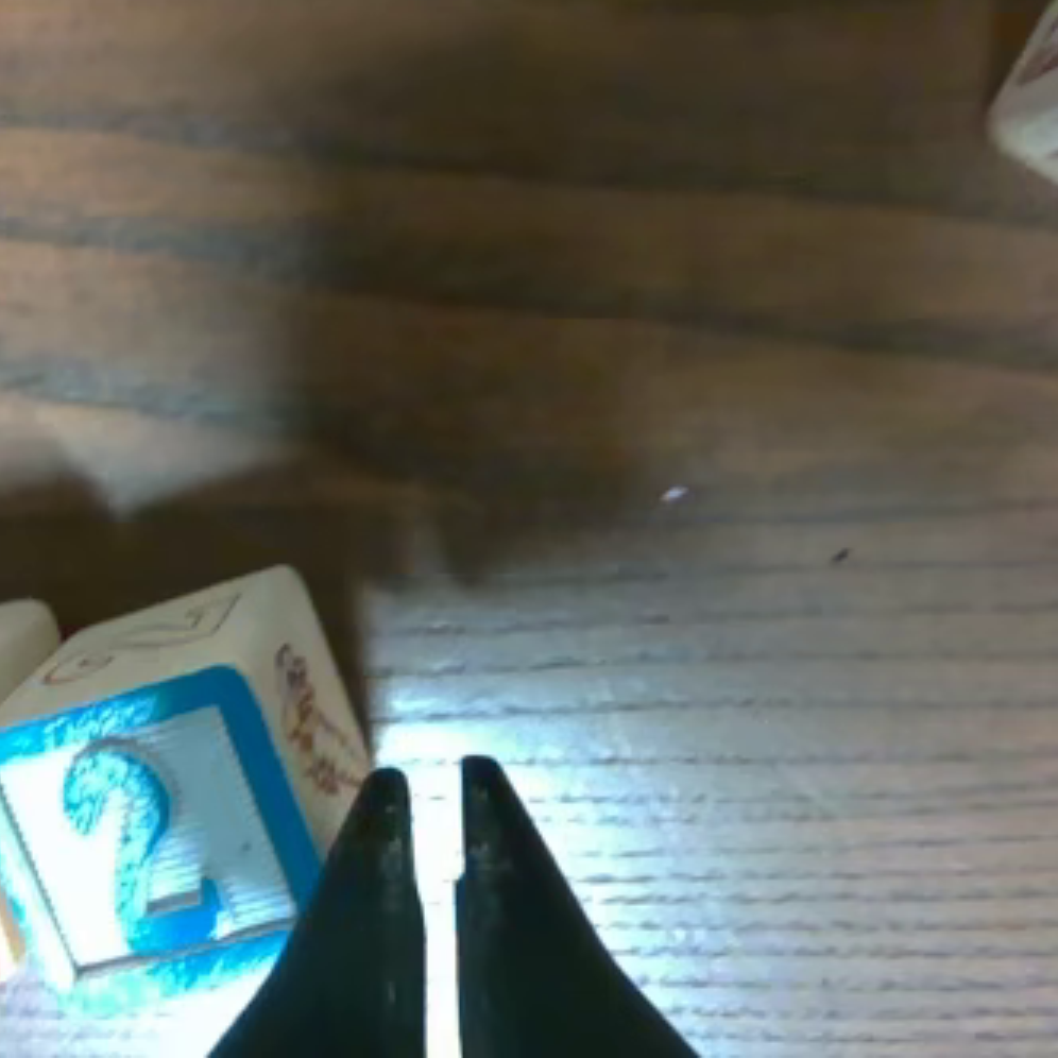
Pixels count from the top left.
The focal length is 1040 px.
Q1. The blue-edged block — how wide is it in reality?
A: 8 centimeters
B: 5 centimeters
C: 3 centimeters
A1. C: 3 centimeters

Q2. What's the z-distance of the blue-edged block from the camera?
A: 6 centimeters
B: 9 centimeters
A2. B: 9 centimeters

